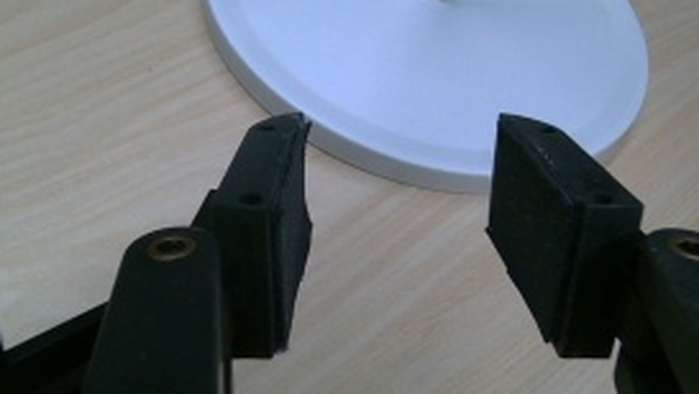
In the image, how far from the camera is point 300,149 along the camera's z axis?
4.10 inches

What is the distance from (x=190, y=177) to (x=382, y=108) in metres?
0.073

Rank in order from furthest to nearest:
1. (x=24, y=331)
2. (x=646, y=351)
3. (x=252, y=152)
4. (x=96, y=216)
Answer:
(x=96, y=216) > (x=24, y=331) > (x=252, y=152) > (x=646, y=351)

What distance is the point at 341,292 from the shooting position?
17.8 centimetres

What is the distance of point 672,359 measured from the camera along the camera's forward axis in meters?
0.063

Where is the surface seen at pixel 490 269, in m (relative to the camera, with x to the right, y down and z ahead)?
(0.049, 0.025, 0.193)

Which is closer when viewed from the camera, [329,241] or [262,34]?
[329,241]

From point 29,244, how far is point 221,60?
0.313 ft

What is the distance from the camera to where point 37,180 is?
178 millimetres

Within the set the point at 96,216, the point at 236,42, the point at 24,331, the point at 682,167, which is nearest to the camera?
the point at 24,331

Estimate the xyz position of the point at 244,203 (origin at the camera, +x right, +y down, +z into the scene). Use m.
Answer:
(-0.015, 0.001, 0.081)

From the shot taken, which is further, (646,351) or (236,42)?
(236,42)

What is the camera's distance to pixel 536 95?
227mm

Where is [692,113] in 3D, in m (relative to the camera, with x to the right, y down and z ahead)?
(0.163, -0.040, 0.257)

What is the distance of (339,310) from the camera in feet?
0.575

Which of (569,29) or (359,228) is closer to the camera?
(359,228)

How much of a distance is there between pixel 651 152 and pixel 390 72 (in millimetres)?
121

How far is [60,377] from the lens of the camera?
70mm

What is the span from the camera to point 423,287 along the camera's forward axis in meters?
0.185

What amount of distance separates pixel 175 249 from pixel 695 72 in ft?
0.950

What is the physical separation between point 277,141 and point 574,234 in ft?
0.168

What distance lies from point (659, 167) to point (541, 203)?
0.180 metres

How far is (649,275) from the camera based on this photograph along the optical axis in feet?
0.235
